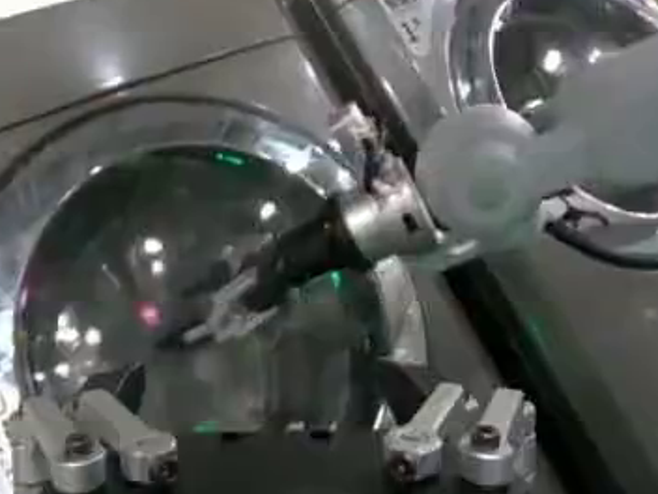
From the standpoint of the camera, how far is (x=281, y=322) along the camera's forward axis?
0.698 metres

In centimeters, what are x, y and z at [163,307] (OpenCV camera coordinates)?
(-18.3, 6.7, 66.2)

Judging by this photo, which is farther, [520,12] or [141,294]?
[520,12]

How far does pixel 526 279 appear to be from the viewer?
940 mm

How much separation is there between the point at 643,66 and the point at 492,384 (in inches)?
21.61

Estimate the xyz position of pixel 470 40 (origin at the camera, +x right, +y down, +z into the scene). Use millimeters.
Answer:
(217, -326, 1004)

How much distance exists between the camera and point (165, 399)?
0.635m

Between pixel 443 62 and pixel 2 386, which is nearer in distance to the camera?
pixel 2 386

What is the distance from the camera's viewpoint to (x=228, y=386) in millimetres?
665

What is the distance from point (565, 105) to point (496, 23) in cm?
66.1

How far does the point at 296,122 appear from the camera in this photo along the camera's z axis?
2.740 ft

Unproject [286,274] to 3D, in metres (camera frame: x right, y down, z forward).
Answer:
(-0.036, 0.022, 0.512)

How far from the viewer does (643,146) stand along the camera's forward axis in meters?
0.434

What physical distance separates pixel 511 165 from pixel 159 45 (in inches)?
21.06

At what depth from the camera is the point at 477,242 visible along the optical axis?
0.488 m

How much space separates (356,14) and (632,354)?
2.103ft

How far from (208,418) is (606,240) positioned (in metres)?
0.686

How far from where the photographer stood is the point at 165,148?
26.76 inches

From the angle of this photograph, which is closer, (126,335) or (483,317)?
(126,335)

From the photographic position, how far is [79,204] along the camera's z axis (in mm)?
631

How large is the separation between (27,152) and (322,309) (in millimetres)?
374
